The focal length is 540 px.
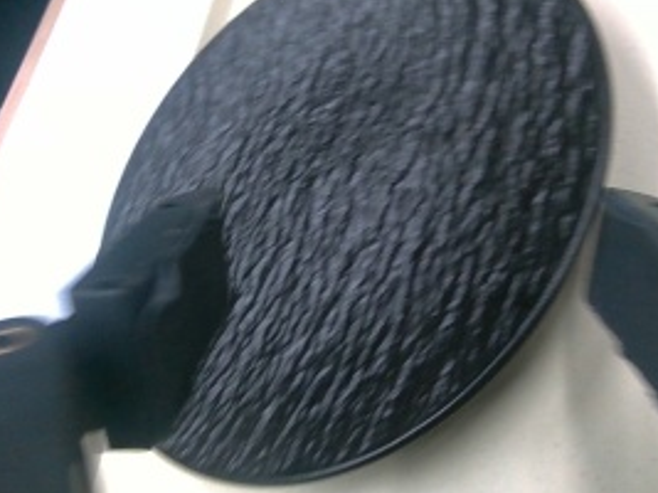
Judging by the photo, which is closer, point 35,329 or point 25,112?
point 35,329

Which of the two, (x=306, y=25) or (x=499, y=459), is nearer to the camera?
(x=499, y=459)

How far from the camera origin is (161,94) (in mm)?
338

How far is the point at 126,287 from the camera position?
0.078 metres

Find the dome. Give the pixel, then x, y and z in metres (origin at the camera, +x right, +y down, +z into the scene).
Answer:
(383, 195), at (0.018, -0.017, 0.176)

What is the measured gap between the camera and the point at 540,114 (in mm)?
153

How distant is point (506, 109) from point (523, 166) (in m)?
0.022

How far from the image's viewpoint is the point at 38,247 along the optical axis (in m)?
0.345

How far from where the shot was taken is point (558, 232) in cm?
13.5

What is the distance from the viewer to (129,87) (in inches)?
14.51

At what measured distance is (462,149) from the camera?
0.165 metres

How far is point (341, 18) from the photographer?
0.223 metres

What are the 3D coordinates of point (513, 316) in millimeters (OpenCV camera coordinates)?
(47, 18, 132)

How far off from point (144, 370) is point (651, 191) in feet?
0.445

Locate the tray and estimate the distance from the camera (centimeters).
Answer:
[592,440], 12.7 centimeters

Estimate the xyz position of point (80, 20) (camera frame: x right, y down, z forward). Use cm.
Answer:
(-21.5, -19.6, 48.1)

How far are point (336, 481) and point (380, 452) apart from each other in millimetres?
35

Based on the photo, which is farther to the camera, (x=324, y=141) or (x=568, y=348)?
(x=324, y=141)

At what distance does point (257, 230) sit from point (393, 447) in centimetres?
9.9
